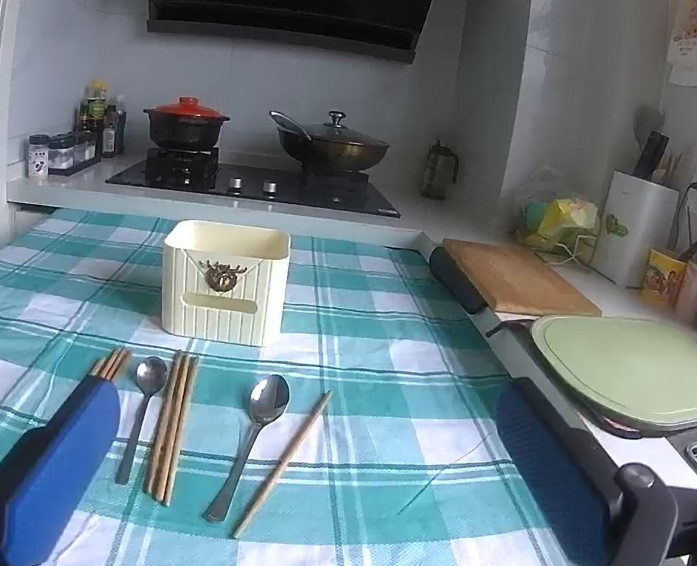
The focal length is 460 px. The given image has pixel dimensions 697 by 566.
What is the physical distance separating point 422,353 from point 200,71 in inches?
48.35

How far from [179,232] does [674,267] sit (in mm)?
968

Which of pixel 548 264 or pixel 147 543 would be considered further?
pixel 548 264

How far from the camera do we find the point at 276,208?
1.033 meters

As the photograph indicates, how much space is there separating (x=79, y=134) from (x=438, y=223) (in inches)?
40.94

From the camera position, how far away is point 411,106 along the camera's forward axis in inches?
58.82

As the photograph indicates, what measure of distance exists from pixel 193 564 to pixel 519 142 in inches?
44.85

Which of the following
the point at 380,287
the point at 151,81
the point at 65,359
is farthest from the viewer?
the point at 151,81

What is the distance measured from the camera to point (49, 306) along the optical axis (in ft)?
1.820

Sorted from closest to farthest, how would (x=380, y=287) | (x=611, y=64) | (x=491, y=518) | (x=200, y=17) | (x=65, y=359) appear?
(x=491, y=518) → (x=65, y=359) → (x=380, y=287) → (x=611, y=64) → (x=200, y=17)

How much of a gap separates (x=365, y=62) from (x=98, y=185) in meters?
0.955

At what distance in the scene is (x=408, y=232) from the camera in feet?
3.466

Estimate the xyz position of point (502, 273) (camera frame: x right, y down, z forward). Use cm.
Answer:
(28.0, -1.3, 79.8)

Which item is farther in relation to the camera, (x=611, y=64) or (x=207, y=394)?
(x=611, y=64)

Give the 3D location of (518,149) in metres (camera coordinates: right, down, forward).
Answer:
(0.450, -0.337, 1.100)

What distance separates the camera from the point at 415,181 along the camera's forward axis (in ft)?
5.227

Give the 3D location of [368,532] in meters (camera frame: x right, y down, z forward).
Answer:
(0.021, 0.213, 0.348)

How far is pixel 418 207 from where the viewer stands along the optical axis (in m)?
1.299

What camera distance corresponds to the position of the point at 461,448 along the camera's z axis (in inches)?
18.50

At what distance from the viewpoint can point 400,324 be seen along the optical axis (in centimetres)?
72.0

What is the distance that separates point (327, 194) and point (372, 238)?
0.805 ft

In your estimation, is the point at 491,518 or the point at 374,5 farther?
the point at 374,5

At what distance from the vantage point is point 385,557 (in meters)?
0.325
